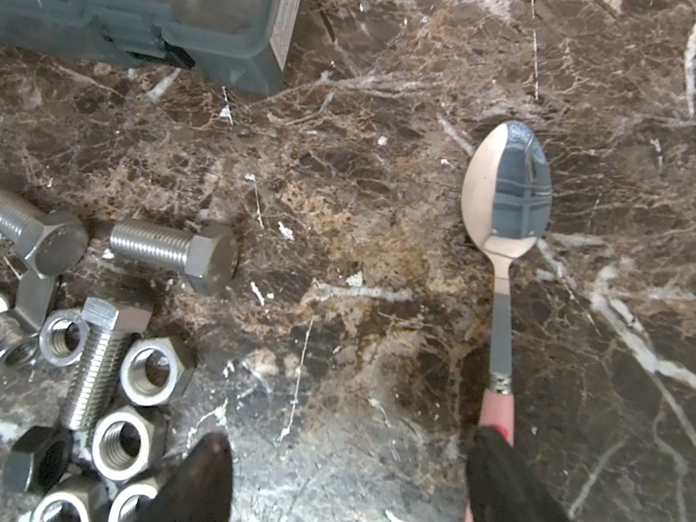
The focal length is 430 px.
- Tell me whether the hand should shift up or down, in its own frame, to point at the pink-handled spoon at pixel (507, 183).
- In gripper coordinates, the vertical direction toward the pink-handled spoon at pixel (507, 183) is up.
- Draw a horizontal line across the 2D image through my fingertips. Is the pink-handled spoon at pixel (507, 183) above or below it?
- In the 2D image, the pink-handled spoon at pixel (507, 183) is above the fingertips.
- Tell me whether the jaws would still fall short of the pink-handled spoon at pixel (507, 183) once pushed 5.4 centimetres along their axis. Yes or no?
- Yes.
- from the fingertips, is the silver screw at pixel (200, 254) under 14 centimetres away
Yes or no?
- Yes.
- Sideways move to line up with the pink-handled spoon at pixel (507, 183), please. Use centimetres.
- Taken left-right from the claw, the pink-handled spoon at pixel (507, 183) is located 6 centimetres right.
